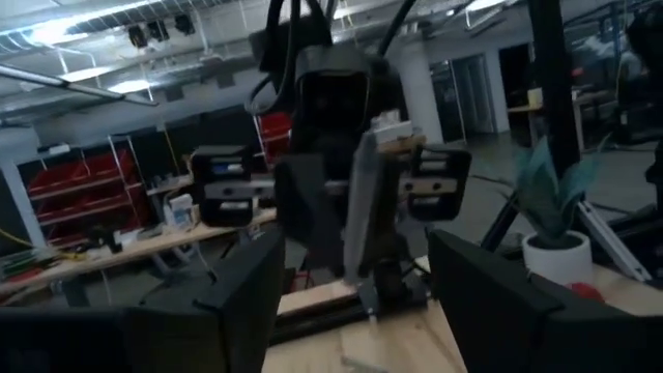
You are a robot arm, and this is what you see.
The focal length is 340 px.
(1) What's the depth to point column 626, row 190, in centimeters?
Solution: ~292.9 centimeters
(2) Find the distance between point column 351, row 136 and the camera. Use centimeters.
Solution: ~22.8 centimeters
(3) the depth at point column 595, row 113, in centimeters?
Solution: ~410.9 centimeters
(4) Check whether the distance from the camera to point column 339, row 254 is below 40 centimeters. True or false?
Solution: true
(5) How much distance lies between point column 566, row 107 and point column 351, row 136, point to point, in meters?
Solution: ~0.517 meters
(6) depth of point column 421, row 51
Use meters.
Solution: ~4.785 meters
